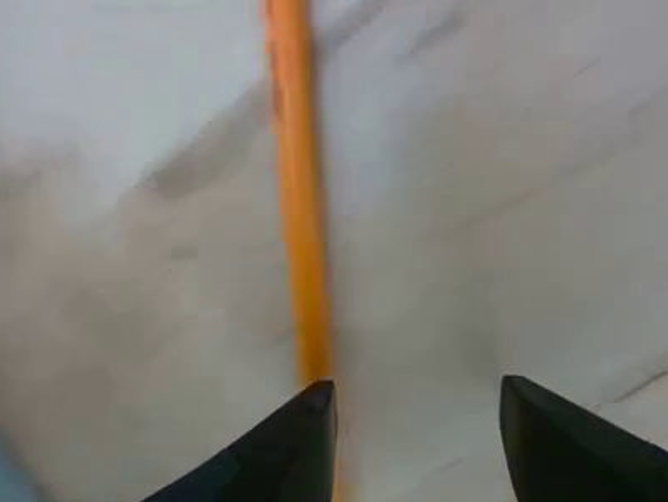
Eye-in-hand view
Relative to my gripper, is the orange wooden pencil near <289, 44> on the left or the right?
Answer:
Hmm, left.
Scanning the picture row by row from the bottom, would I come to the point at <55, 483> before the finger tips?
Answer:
Yes.
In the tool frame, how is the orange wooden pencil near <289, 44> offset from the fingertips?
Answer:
It's 2.4 cm to the left, 6.7 cm up and 1.4 cm forward in the gripper's frame.
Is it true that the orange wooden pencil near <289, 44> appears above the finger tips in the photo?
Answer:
Yes.
